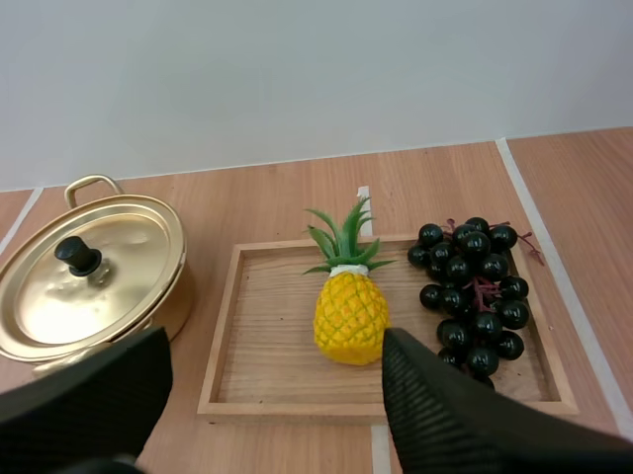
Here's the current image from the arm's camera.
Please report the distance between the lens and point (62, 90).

Around 0.409 meters

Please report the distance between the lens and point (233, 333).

Around 0.335 meters

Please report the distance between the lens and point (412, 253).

Around 0.334 meters

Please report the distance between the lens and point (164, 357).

Around 0.113 meters

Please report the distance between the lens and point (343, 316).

Around 0.265 meters

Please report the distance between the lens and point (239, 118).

Around 0.436 meters

